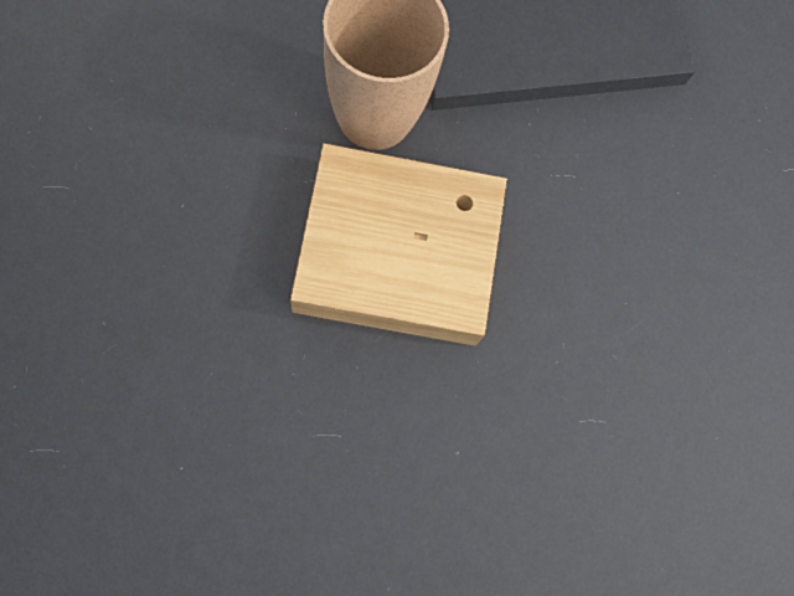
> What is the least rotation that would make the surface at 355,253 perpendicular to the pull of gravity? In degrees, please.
0°.
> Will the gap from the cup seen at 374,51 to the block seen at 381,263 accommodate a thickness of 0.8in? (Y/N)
N.
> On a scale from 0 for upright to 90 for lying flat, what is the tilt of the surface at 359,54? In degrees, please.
7°.
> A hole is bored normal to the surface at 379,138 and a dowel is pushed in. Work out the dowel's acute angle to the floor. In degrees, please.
9°.
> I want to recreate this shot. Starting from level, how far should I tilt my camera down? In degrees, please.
74°.
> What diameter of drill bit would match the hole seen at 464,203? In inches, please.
0.5in.
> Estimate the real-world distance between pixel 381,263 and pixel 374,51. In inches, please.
7.0in.
